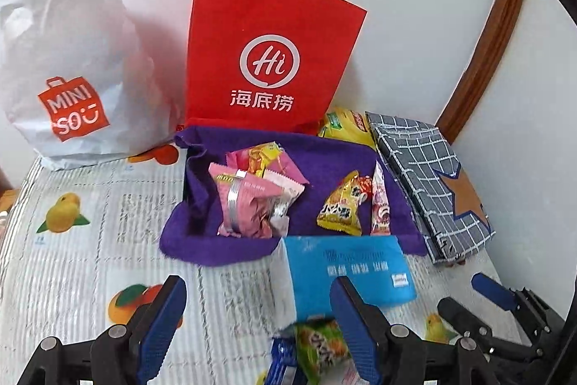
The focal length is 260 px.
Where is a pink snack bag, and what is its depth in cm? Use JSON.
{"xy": [245, 196], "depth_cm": 24.9}
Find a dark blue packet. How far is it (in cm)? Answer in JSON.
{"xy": [287, 376], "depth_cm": 20.8}
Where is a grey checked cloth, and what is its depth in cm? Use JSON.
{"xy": [414, 148], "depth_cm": 47.9}
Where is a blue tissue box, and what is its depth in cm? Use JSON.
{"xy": [305, 263], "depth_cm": 23.9}
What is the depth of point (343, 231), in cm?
34.0
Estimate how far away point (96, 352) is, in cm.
5.9
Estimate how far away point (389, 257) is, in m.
0.26
